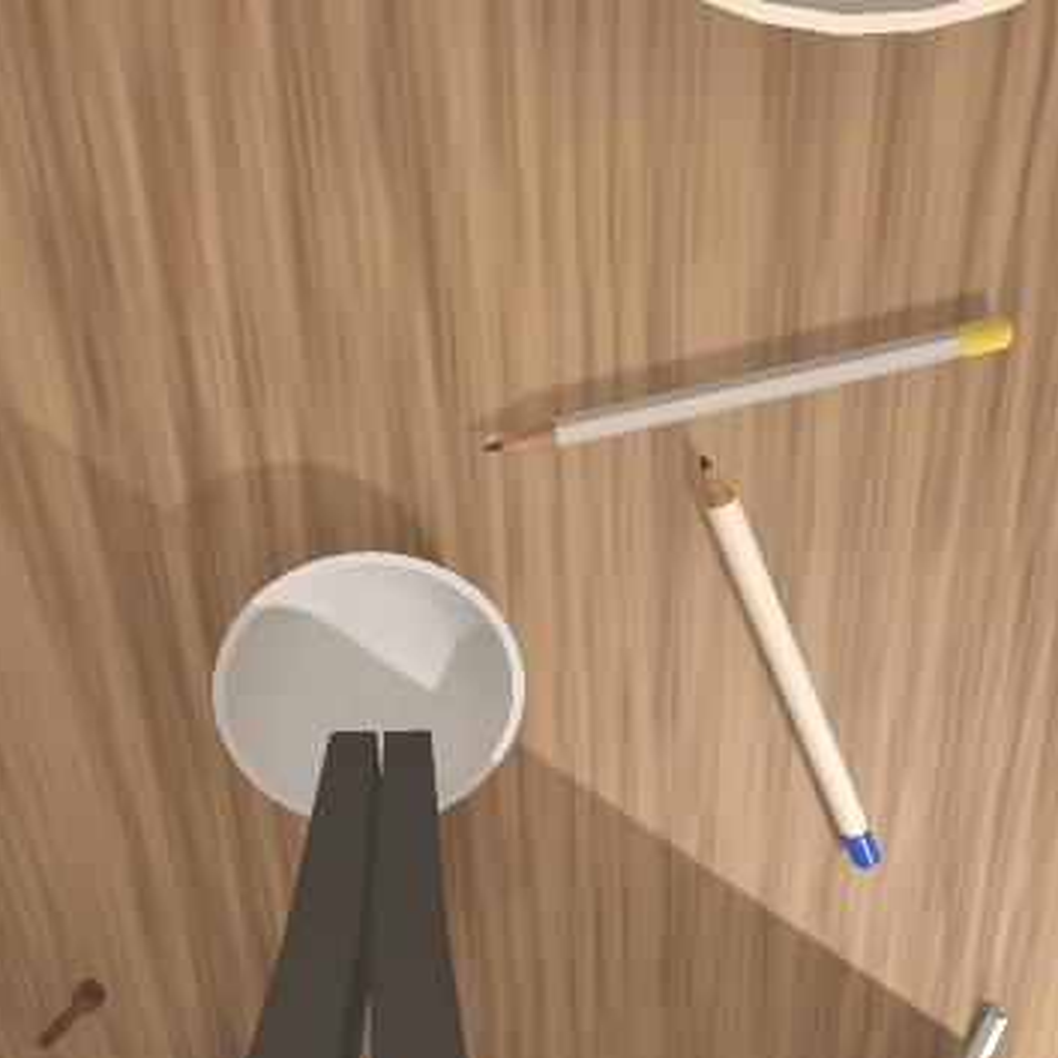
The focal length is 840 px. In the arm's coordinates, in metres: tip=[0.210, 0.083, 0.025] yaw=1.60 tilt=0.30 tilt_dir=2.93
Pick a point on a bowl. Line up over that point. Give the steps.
Bowl: pixel (367, 672)
Going straight down, the gripper lands at: (382, 519)
Gap right in the image ≈ -0.006 m
Gap up in the image ≈ -0.043 m
Image right, in the arm's axes = (cos(yaw), sin(yaw)) = (cos(1.60), sin(1.60)) = (-0.029, 1.000)
Image up, in the arm's axes = (-sin(yaw), cos(yaw)) = (-1.000, -0.029)
Move = gap right × image right + gap up × image up = -0.006 × (-0.029, 1.000) + (-0.043) × (-1.000, -0.029) = (0.043, -0.005) m
New position = tip + move = (0.210, 0.083) + (0.043, -0.005) = (0.253, 0.078) m
Length of the move = √(0.043² + (-0.005)²) = 0.043 m
Lined up to begin with (within 0.02 m)? 0.043 ≥ 0.02, so no
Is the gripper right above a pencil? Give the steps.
Pencil: pixel (762, 385)
Going straight down, the gripper lands at: (382, 519)
Gap right in the image ≈ 0.098 m
Gap up in the image ≈ 0.034 m
Image right, in the arm's axes = (cos(yaw), sin(yaw)) = (cos(1.60), sin(1.60)) = (-0.029, 1.000)
Image up, in the arm's axes = (-sin(yaw), cos(yaw)) = (-1.000, -0.029)
Move = gap right × image right + gap up × image up = 0.098 × (-0.029, 1.000) + 0.034 × (-1.000, -0.029) = (-0.037, 0.097) m
New position = tip + move = (0.210, 0.083) + (-0.037, 0.097) = (0.173, 0.180) m
Length of the move = √((-0.037)² + 0.097²) = 0.104 m
Lined up (within 0.02 m)? 0.104 ≥ 0.02, so no
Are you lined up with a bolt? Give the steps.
Bolt: pixel (82, 999)
Going straight down, the gripper lands at: (382, 519)
Gap right in the image ≈ -0.098 m
Gap up in the image ≈ -0.146 m
Image right, in the arm's axes = (cos(yaw), sin(yaw)) = (cos(1.60), sin(1.60)) = (-0.029, 1.000)
Image up, in the arm's axes = (-sin(yaw), cos(yaw)) = (-1.000, -0.029)
Move = gap right × image right + gap up × image up = -0.098 × (-0.029, 1.000) + (-0.146) × (-1.000, -0.029) = (0.149, -0.094) m
New position = tip + move = (0.210, 0.083) + (0.149, -0.094) = (0.359, -0.011) m
Length of the move = √(0.149² + (-0.094)²) = 0.176 m
Lined up (within 0.02 m)? 0.176 ≥ 0.02, so no
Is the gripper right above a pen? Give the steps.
Pen: pixel (786, 666)
Going straight down, the gripper lands at: (382, 519)
Gap right in the image ≈ 0.113 m
Gap up in the image ≈ -0.046 m
Image right, in the arm's axes = (cos(yaw), sin(yaw)) = (cos(1.60), sin(1.60)) = (-0.029, 1.000)
Image up, in the arm's axes = (-sin(yaw), cos(yaw)) = (-1.000, -0.029)
Move = gap right × image right + gap up × image up = 0.113 × (-0.029, 1.000) + (-0.046) × (-1.000, -0.029) = (0.043, 0.114) m
New position = tip + move = (0.210, 0.083) + (0.043, 0.114) = (0.253, 0.197) m
Length of the move = √(0.043² + 0.114²) = 0.122 m
Lined up (within 0.02 m)? 0.122 ≥ 0.02, so no
